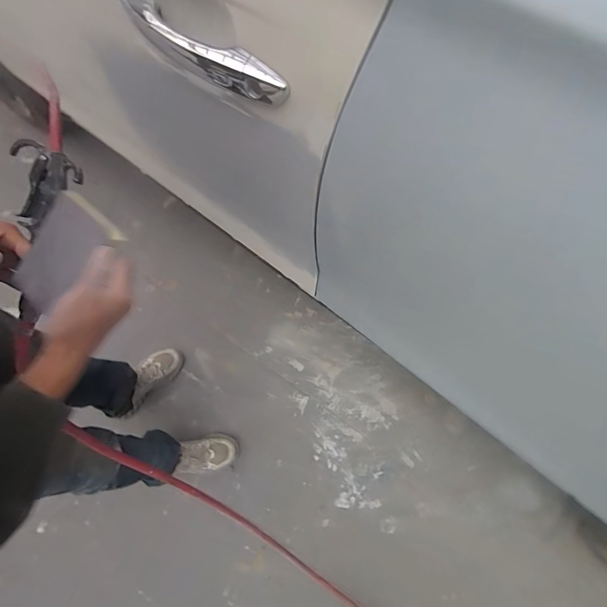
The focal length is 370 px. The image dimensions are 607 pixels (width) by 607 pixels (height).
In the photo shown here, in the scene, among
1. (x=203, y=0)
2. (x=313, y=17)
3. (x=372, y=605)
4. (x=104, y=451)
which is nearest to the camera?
(x=313, y=17)

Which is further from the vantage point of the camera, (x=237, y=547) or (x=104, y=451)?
(x=237, y=547)

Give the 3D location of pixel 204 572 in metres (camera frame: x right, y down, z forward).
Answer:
(-0.273, 0.743, 1.045)

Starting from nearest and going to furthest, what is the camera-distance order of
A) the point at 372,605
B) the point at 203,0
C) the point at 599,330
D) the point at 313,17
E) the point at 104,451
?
the point at 313,17
the point at 203,0
the point at 599,330
the point at 104,451
the point at 372,605

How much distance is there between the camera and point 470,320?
502 millimetres

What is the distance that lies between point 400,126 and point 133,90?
43.6 cm

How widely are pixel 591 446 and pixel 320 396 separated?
0.757 meters

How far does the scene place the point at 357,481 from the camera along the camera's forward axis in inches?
43.43

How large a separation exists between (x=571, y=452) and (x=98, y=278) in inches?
27.03

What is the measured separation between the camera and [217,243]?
53.29 inches

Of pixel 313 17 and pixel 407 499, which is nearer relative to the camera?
pixel 313 17

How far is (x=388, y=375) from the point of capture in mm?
1193

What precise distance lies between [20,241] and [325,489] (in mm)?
989

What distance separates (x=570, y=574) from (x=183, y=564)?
1074 mm

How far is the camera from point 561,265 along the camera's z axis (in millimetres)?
365

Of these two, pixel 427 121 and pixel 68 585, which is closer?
pixel 427 121

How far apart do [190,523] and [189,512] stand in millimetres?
29

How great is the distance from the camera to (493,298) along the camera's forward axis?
17.69 inches

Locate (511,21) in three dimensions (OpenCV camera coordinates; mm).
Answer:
(120, -163, 210)

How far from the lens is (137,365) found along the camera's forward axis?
3.797ft

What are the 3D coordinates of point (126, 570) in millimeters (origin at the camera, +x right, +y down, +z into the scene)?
(-487, 736, 1048)

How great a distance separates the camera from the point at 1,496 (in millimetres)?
360

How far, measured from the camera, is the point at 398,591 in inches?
40.30
